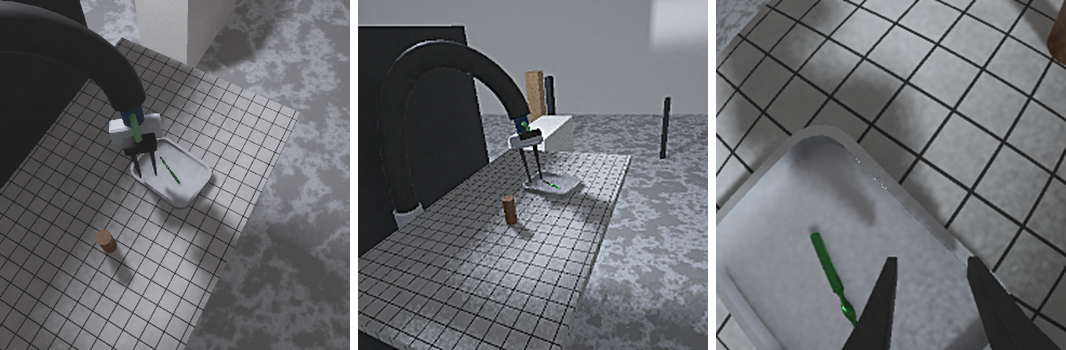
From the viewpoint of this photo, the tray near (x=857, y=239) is 195 millimeters away.
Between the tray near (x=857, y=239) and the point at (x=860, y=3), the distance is 195 millimeters.
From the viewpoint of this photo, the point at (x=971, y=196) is 194 millimeters away.
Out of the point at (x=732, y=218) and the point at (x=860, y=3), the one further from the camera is the point at (x=860, y=3).
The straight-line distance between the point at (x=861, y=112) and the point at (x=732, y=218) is 121 millimeters.
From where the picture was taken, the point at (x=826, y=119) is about 221 millimeters away.
